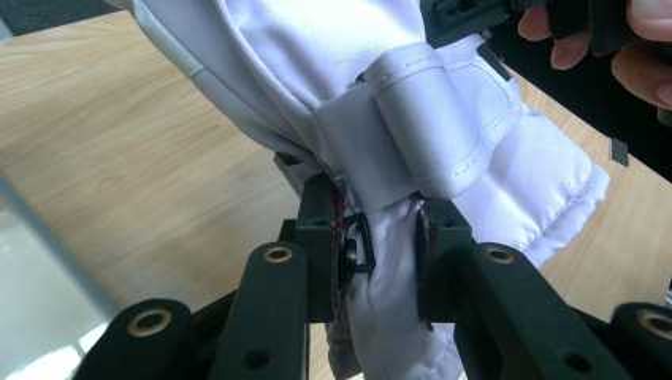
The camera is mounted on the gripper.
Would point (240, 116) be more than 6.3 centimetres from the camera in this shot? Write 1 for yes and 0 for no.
1
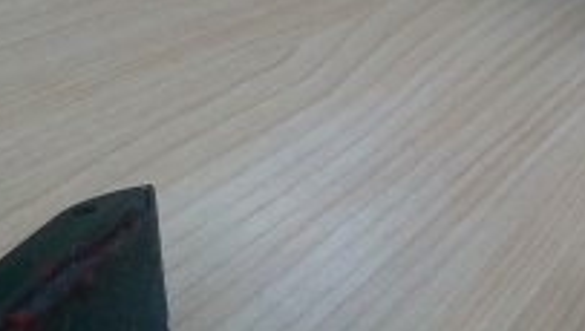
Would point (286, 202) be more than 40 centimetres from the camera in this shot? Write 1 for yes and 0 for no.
0
